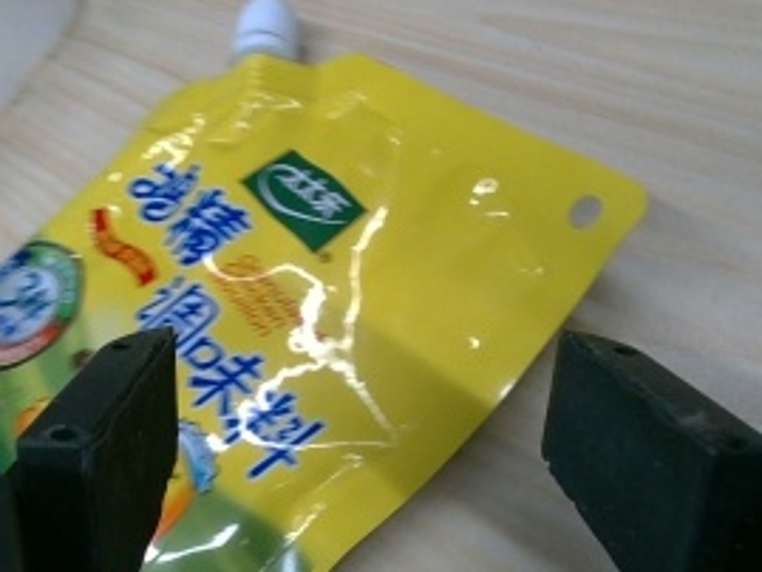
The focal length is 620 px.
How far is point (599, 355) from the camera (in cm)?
8.7
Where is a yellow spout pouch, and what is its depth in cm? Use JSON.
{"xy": [364, 242], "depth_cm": 15.6}
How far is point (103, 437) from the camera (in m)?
0.068
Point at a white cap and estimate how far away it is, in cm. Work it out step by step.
Location: (267, 26)
Opposite edges: (236, 29), (298, 29)
Span in the image = 298 - 236 = 62 px
Real span: about 2.0 cm
Distance from the camera = focal length * real span / span in the image = 620 * 2.0 / 62 = 20.0 cm
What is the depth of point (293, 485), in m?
0.136
